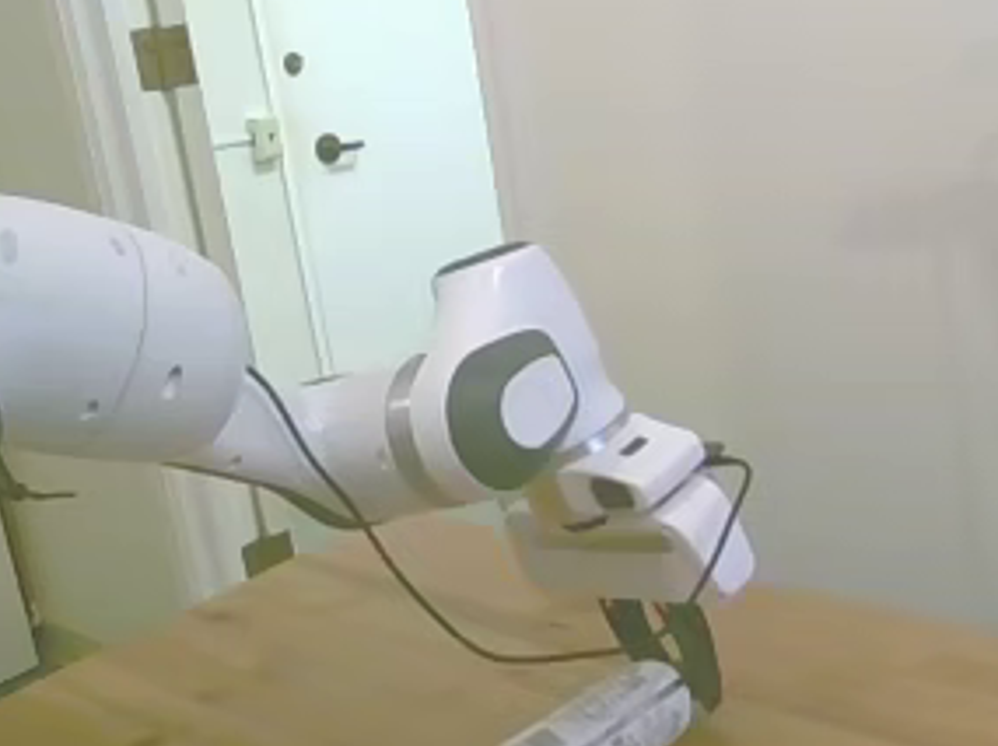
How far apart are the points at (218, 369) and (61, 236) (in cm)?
9.0
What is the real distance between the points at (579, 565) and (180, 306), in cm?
41.2
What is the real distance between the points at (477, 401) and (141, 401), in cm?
21.8
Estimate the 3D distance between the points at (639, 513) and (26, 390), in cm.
39.9
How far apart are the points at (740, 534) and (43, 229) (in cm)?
46.3
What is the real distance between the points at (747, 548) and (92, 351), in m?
0.439
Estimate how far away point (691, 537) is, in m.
0.843
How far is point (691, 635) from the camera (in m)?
0.920
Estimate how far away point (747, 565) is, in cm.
86.6
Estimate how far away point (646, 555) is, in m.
0.889
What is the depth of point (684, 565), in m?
0.867
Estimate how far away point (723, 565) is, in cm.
85.3
